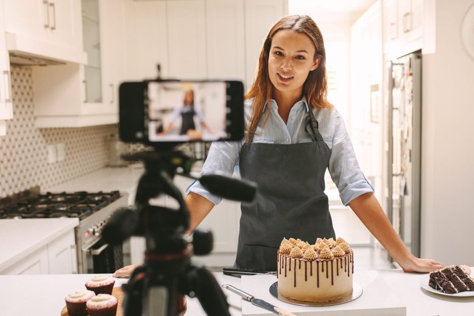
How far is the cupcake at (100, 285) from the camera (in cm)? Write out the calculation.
Endpoints: (85, 284), (114, 284)
Actual span ≈ 6.3 cm
Span in the image = 114 - 85 = 29 px
Focal length ≈ 500 px
Distance = focal length × actual span / span in the image = 500 × 6.3 / 29 = 108.6 cm
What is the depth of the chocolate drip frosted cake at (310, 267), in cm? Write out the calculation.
Endpoints: (277, 271), (353, 271)
Actual span ≈ 17.0 cm
Span in the image = 353 - 277 = 76 px
Distance = focal length × actual span / span in the image = 500 × 17.0 / 76 = 111.8 cm
